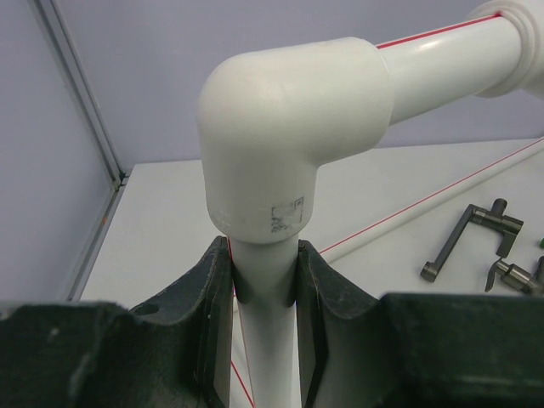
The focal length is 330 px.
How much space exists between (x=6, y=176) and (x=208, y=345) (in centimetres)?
50.4

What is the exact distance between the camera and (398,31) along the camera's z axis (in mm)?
589

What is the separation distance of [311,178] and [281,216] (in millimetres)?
12

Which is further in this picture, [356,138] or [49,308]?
[356,138]

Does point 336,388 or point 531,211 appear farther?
point 531,211

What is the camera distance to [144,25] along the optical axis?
0.56 m

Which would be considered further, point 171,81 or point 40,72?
point 171,81

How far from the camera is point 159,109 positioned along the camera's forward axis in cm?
65.6

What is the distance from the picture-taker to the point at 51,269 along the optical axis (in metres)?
0.52

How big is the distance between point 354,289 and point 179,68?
0.62 metres

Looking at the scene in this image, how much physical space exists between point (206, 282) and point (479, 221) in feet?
1.94

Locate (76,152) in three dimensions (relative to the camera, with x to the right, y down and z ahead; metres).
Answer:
(-0.362, -0.098, 0.608)

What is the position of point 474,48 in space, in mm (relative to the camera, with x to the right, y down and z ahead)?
(59, -46, 96)

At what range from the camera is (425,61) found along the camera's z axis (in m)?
0.09

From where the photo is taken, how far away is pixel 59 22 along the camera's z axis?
21.30 inches

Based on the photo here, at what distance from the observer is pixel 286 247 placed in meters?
0.10

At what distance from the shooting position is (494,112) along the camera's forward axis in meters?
0.71

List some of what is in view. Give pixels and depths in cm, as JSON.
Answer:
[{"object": "elbow", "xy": [289, 111], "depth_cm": 6.9}]
